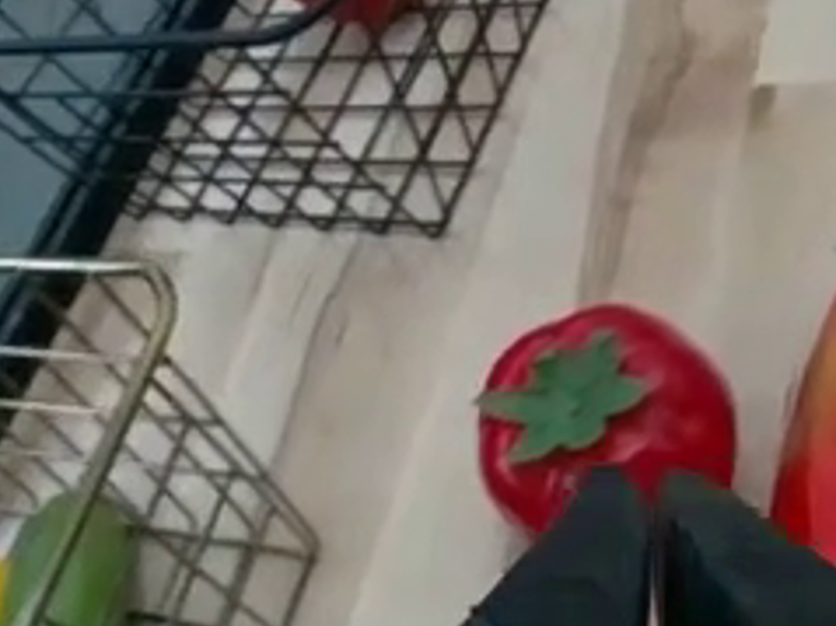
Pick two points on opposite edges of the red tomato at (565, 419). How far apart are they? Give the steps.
True size ≈ 6.3 cm
Edge pixels: (480, 442), (721, 379)
Size in the image = √((721 - 480)² + (442 - 379)²) = 249 px
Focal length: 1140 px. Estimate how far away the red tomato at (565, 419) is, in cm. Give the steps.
Depth = focal length × true size / size in the image = 1140 × 6.3 / 249 = 28.8 cm
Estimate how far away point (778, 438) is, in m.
0.322
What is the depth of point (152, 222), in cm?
48.2
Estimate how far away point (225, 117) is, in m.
0.503
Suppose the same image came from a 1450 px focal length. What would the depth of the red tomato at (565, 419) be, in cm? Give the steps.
Depth = focal length × true size / size in the image = 1450 × 6.3 / 249 = 36.7 cm
